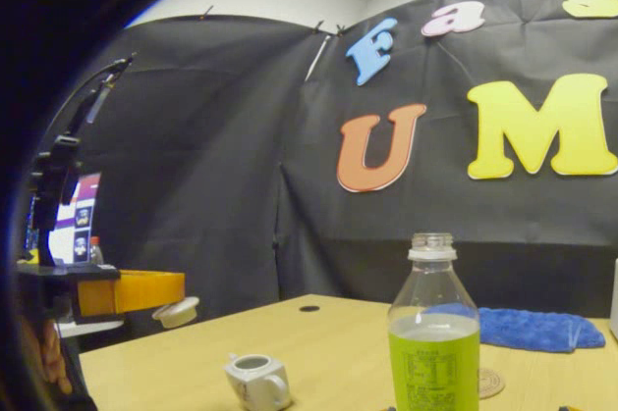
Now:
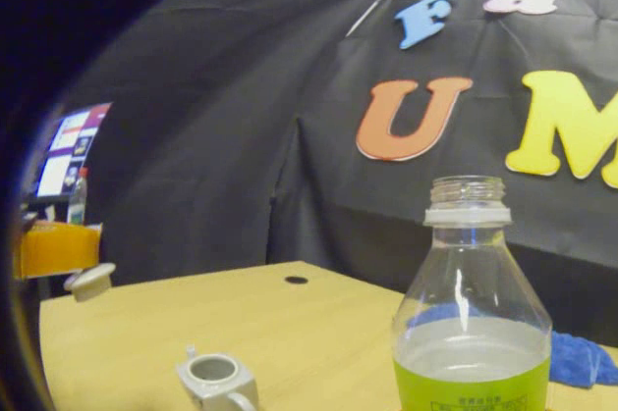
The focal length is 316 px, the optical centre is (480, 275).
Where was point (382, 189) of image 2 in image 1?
[369, 218]
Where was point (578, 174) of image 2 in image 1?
[530, 170]
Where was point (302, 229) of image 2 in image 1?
[305, 265]
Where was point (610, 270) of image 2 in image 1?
[577, 248]
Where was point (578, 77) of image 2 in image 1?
[514, 84]
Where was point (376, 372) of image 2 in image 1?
[384, 361]
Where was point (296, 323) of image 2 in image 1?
[315, 337]
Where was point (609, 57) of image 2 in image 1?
[539, 57]
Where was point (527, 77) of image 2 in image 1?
[470, 93]
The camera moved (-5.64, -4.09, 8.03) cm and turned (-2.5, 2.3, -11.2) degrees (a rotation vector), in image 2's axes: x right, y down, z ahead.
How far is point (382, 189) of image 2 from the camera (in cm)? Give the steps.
Same point in image 1: (369, 218)
Lens distortion: too large to triangulate
Depth by eye ≈ 70.8 cm
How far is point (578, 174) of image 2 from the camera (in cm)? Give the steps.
Same point in image 1: (530, 170)
Lens distortion: too large to triangulate
Depth by eye ≈ 55.9 cm
